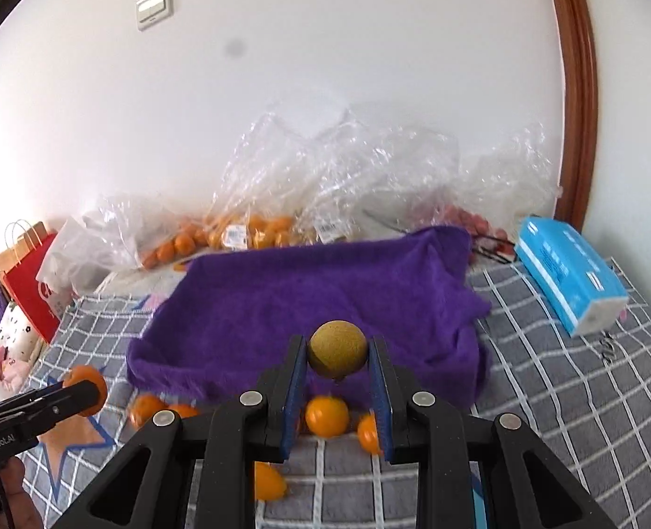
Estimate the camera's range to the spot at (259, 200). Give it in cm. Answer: roughly 44.6 cm
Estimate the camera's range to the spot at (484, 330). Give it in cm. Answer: roughly 25.7 cm
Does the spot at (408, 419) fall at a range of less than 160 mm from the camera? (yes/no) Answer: yes
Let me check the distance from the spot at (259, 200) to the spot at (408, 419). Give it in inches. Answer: roughly 16.7 in
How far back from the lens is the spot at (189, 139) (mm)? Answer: roughly 479 mm
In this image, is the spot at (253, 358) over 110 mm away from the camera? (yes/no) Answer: yes
